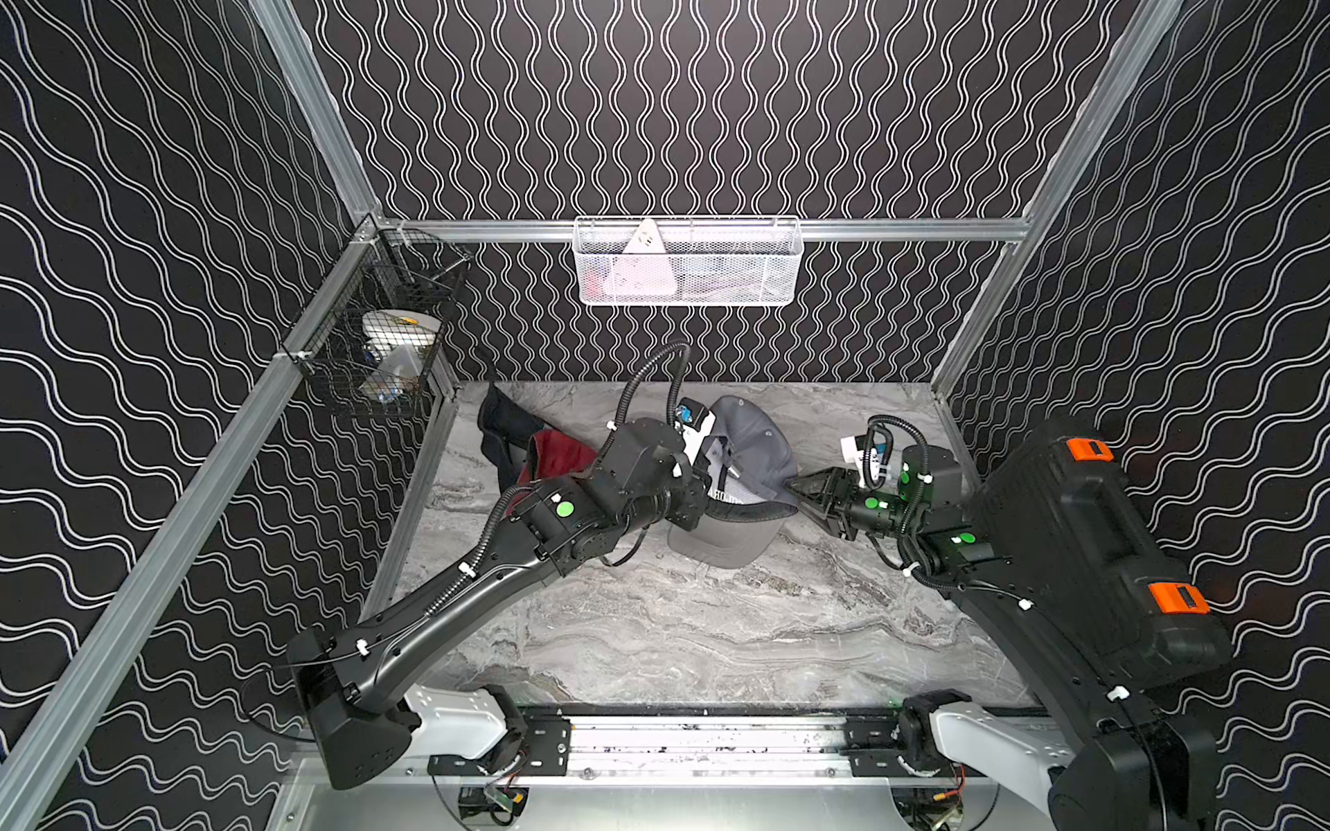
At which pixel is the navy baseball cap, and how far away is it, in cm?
(506, 426), 107.3 cm
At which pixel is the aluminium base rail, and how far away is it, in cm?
(805, 757), 76.3 cm
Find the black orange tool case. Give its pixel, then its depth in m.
(1064, 501), 0.760 m
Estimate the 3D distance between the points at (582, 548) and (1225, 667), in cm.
74.9
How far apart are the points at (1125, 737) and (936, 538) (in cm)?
22.7
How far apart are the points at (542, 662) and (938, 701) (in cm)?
58.4
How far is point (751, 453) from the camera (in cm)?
75.4
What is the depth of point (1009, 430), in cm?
101.8
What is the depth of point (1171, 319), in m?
0.679
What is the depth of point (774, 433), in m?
0.743
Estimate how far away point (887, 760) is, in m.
0.745
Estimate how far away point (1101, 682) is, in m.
0.441
